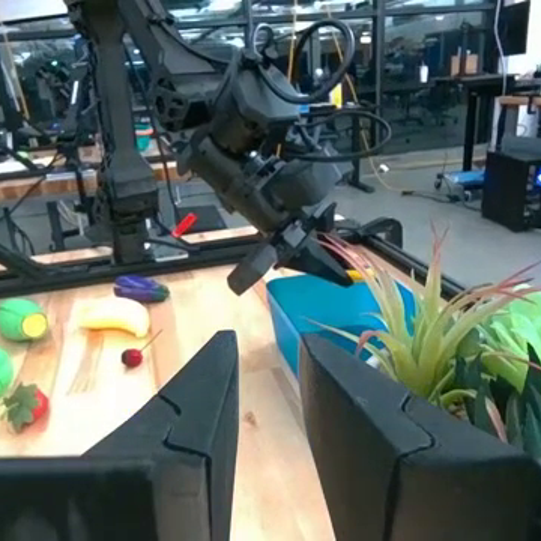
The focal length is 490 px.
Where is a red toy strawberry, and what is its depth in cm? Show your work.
Location: (27, 404)
Opposite edges: (9, 421), (41, 392)
Size in pixels = √((41 - 9)² + (421 - 392)²) = 43 px
Actual size ≈ 3.5 cm
Distance = focal length × actual size / size in pixels = 490 × 3.5 / 43 = 39.9 cm
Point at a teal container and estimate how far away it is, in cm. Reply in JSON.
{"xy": [307, 299], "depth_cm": 51.6}
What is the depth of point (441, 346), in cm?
19.5
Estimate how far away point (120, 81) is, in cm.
63.5
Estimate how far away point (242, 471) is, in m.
0.359
